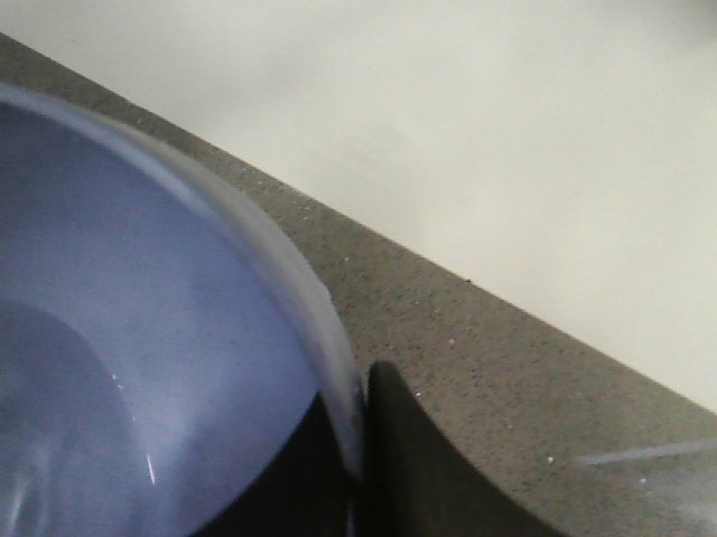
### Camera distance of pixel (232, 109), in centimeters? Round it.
38 centimeters

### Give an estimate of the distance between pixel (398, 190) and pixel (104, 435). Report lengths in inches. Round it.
11 inches

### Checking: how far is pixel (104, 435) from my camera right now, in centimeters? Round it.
16 centimeters

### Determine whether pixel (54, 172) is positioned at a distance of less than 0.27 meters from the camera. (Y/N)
Y

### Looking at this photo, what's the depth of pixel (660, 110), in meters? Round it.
0.31 meters

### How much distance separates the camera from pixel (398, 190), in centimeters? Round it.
41 centimeters

